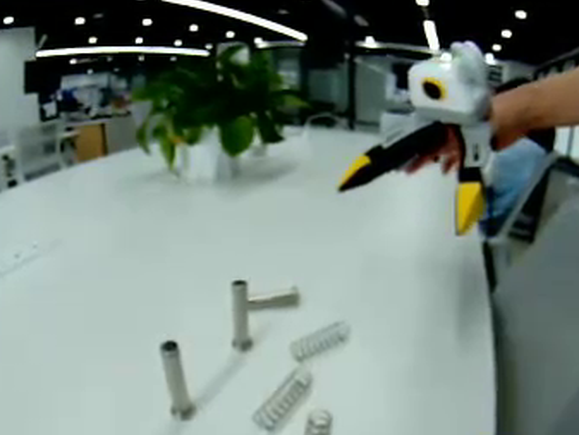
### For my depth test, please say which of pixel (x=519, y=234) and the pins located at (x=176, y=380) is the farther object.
Pixel (x=519, y=234)

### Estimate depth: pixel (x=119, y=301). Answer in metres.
~0.333 metres

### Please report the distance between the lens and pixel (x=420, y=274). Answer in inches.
~16.2 inches

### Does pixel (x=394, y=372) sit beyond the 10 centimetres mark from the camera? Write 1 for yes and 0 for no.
1

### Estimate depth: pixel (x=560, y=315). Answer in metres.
~0.248 metres

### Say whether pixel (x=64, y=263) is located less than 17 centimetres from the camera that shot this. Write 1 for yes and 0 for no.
0

